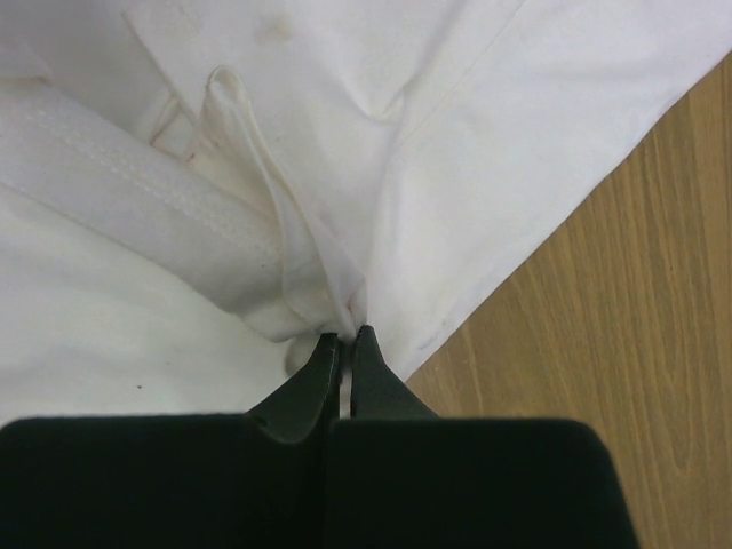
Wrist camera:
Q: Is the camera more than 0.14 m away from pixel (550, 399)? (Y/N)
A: Y
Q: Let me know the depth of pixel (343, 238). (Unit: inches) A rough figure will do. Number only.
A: 7
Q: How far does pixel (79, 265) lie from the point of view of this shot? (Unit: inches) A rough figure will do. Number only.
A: 7
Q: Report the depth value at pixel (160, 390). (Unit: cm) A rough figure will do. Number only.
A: 19
